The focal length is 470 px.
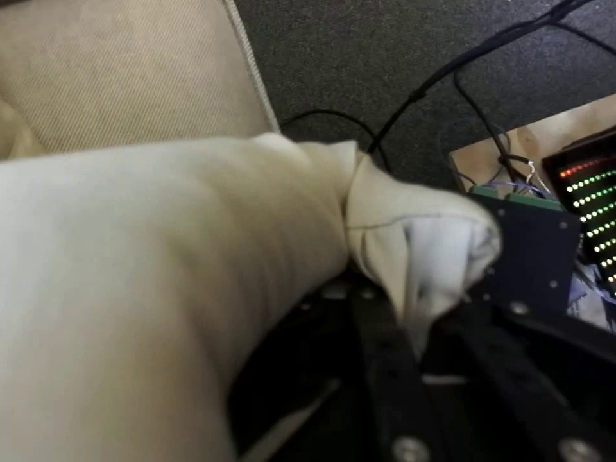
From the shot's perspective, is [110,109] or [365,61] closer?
[110,109]

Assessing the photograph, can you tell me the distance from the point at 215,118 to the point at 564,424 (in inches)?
8.85

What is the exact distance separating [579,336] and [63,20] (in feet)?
0.888

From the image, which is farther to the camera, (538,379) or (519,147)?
(519,147)

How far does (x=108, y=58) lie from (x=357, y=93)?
76.3 centimetres

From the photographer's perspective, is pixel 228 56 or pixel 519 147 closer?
pixel 228 56

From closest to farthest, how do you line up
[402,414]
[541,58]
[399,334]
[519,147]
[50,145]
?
[402,414] → [399,334] → [50,145] → [519,147] → [541,58]

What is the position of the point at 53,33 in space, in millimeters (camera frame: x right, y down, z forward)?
(-135, -105, 243)

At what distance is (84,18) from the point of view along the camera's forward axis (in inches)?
9.67

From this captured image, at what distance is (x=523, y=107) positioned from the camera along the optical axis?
1.035m

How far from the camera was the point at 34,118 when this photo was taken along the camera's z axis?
0.774 feet

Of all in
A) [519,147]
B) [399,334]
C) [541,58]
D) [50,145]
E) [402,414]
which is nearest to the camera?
[402,414]

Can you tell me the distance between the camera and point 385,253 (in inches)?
4.86

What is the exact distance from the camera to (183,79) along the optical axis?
0.846 ft

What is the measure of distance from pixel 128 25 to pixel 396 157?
0.772 metres

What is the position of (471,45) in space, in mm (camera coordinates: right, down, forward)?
(346, -395, 1026)

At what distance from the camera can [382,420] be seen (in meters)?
0.074

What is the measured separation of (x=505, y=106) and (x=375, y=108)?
11.37 inches

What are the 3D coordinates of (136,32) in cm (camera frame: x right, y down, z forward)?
(-9.4, -10.9, 25.4)

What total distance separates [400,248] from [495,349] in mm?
34

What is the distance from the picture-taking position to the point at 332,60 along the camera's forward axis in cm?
95.1

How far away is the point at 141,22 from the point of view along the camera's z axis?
0.838ft

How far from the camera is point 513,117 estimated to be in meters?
1.029
